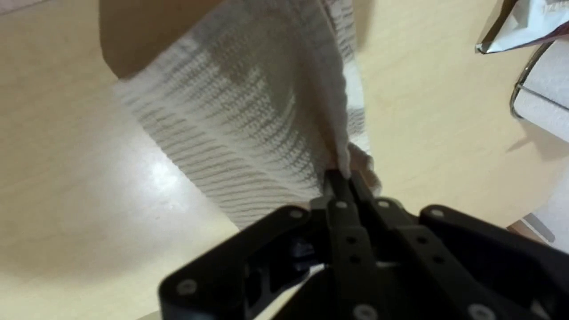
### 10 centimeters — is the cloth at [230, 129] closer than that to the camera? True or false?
False.

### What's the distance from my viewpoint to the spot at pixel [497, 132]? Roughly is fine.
50 centimeters.

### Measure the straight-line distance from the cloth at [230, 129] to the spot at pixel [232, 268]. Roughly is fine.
10 centimeters.

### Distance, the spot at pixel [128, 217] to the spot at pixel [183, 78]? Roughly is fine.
17 centimeters.

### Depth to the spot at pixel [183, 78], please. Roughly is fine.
17 centimeters.

